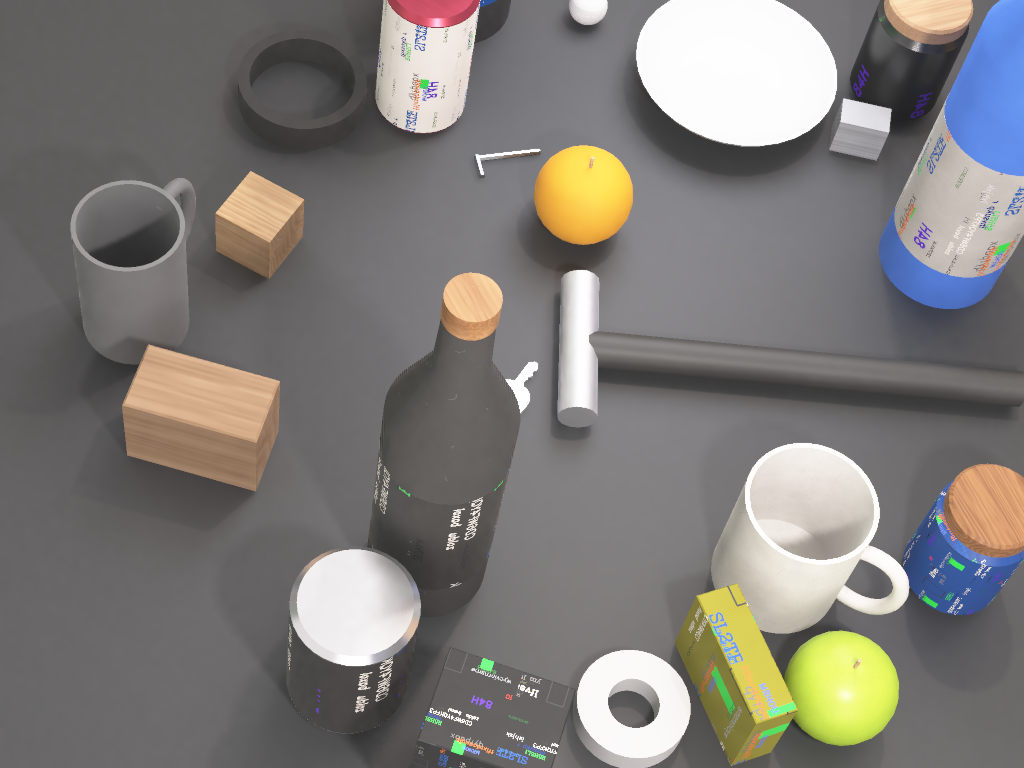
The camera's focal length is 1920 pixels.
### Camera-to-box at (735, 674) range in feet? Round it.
~4 ft

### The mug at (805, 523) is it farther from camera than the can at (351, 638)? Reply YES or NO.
YES

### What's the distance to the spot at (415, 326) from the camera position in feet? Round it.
~4 ft

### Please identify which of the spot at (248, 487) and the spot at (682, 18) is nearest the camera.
the spot at (248, 487)

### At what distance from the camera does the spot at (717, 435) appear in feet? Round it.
~4 ft

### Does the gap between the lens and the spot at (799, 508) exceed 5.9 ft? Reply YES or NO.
NO

